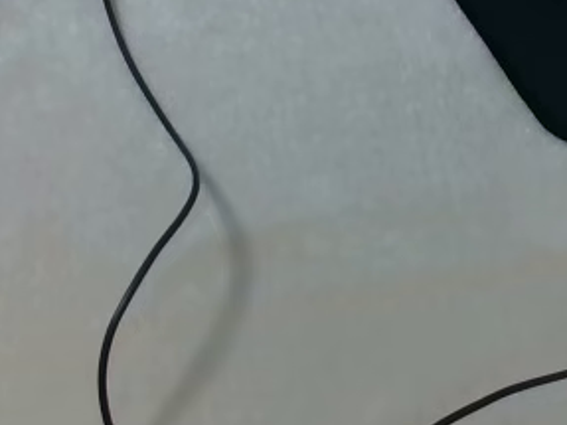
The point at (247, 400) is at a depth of 36.7 centimeters.
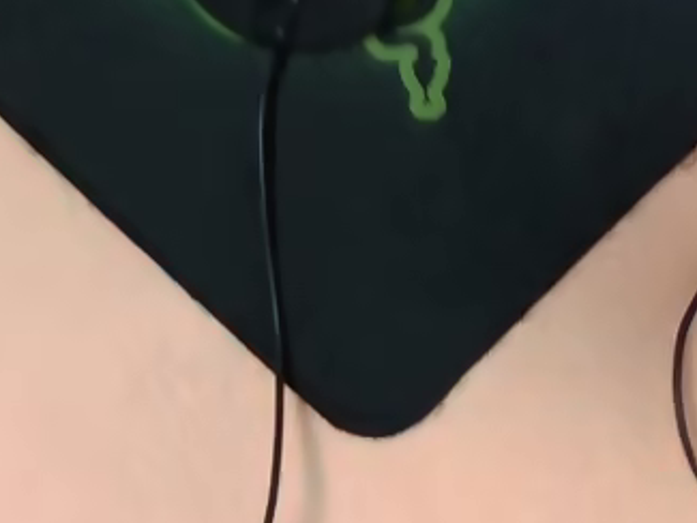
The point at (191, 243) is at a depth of 36.2 centimeters.
